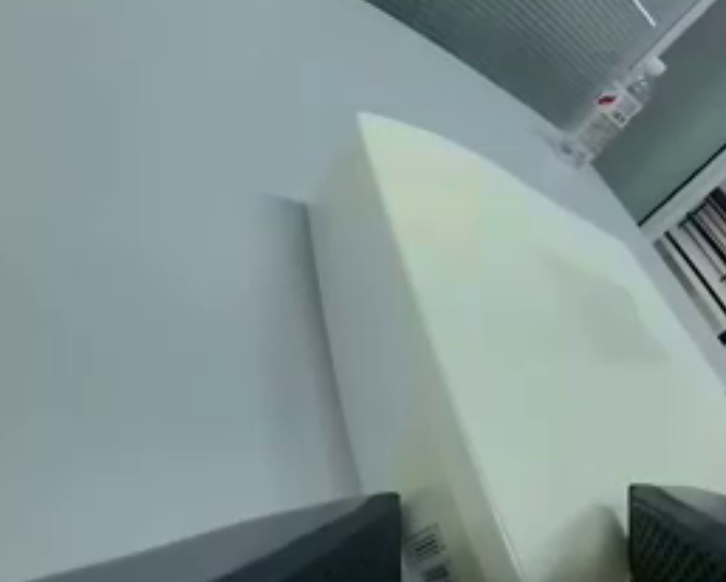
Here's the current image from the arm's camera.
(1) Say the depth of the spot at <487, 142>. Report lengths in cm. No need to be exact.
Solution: about 46 centimetres
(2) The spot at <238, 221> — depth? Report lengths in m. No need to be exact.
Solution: about 0.19 metres
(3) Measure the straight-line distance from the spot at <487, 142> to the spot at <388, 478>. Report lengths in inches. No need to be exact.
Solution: about 17 inches
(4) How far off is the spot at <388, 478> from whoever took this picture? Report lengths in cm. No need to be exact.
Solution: about 11 centimetres
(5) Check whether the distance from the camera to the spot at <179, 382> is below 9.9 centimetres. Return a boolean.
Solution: false
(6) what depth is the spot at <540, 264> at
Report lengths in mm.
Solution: about 142 millimetres
